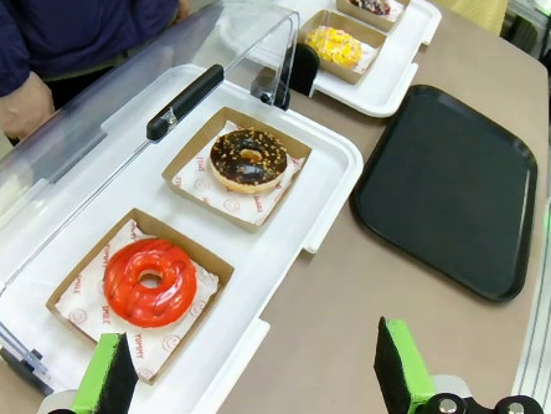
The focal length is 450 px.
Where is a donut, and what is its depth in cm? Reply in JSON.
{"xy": [143, 306], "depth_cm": 40.5}
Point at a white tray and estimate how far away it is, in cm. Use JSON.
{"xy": [171, 412], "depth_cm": 38.1}
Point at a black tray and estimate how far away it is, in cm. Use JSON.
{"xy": [447, 185], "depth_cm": 58.5}
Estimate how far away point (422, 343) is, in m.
0.447
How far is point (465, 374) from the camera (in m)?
0.427
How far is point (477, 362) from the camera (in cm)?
43.6
